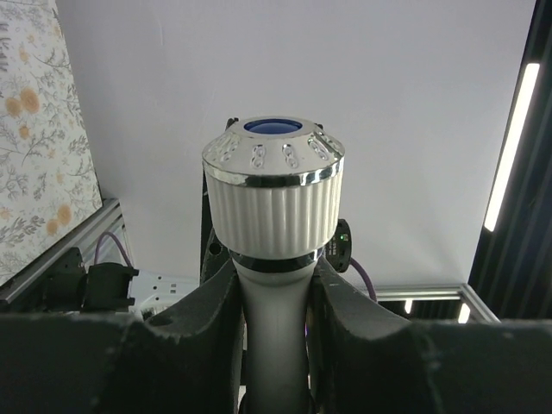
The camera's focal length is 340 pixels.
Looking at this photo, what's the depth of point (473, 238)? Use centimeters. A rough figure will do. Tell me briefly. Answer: Close to 90cm.
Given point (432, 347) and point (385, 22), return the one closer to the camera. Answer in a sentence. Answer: Point (432, 347) is closer to the camera.
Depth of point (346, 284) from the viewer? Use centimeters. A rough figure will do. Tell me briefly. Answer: 11cm, roughly.
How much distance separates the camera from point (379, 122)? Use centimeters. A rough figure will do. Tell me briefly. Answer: Somewhere near 76cm.
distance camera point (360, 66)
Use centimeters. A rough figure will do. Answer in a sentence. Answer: I'd estimate 72cm.
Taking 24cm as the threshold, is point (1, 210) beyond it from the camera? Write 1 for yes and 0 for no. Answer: 1
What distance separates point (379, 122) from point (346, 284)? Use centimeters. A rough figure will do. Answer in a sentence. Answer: They're about 72cm apart.
